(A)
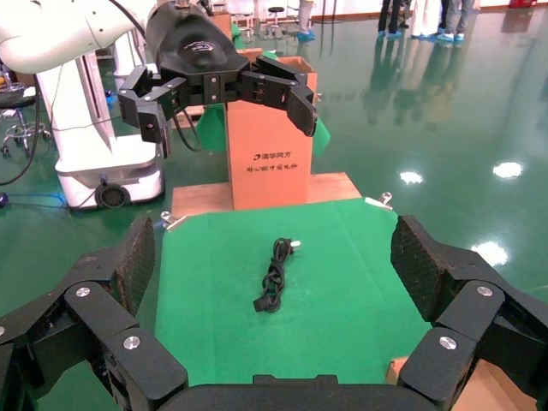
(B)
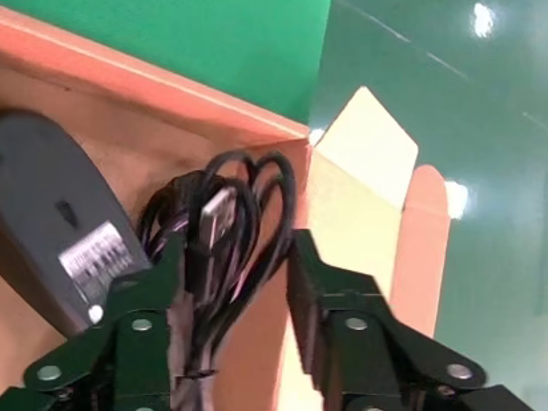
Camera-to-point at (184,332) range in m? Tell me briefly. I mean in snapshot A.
Close to 0.65 meters.
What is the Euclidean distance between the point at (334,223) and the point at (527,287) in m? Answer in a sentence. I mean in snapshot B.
It comes to 1.52 meters.
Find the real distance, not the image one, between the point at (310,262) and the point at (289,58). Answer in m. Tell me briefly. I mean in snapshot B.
Just about 0.25 meters.
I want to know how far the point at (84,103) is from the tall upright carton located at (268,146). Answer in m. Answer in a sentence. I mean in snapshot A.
The distance is about 0.98 meters.
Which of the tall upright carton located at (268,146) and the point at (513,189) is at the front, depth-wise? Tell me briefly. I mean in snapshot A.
Going with the tall upright carton located at (268,146).
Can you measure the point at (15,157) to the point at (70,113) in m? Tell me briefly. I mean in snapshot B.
Around 0.05 meters, point to point.
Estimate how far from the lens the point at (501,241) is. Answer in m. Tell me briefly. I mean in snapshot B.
Approximately 1.61 meters.
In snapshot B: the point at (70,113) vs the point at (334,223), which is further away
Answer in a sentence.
It's the point at (334,223).
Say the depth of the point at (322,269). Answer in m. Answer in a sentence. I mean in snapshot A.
I'd say 0.79 meters.
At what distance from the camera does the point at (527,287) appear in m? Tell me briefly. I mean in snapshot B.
Maybe 1.73 meters.
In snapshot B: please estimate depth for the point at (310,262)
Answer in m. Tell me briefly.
0.14 meters, roughly.
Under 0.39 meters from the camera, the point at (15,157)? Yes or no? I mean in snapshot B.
yes
